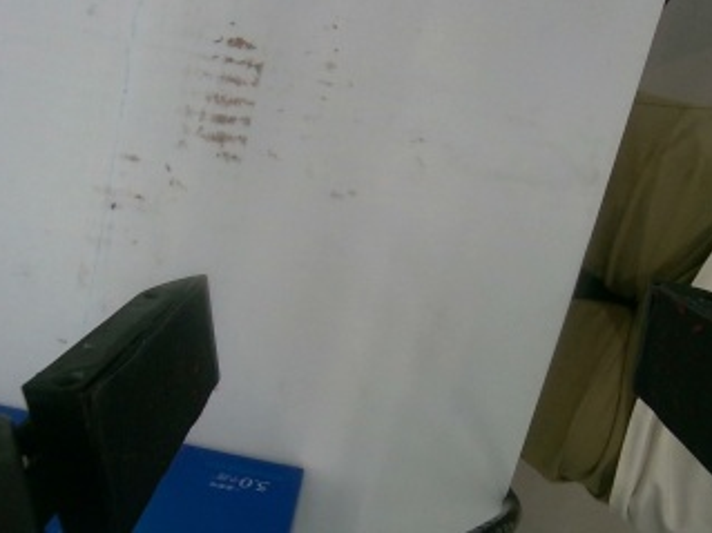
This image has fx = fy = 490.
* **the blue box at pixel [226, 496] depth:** 0.28 meters
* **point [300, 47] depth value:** 0.29 meters
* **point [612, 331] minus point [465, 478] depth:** 0.10 meters
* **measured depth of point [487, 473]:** 0.32 meters
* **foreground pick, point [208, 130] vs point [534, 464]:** point [208, 130]
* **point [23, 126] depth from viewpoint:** 0.30 meters
